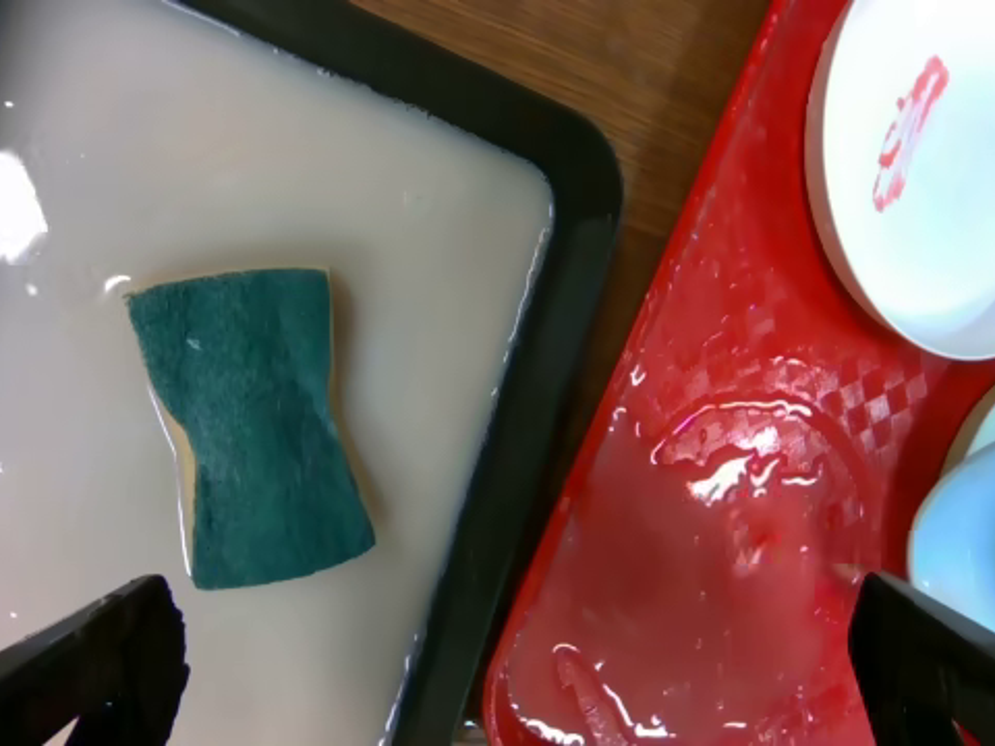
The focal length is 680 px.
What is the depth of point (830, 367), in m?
0.286
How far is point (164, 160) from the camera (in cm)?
19.5
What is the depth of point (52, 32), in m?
0.183
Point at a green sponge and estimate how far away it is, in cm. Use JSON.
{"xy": [258, 423], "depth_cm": 19.1}
